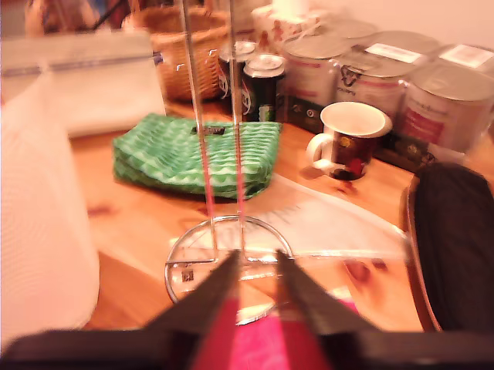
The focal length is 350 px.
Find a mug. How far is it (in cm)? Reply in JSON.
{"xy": [340, 152], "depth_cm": 44.5}
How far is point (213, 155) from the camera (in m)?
0.459
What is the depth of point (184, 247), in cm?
39.0
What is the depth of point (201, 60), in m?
0.583
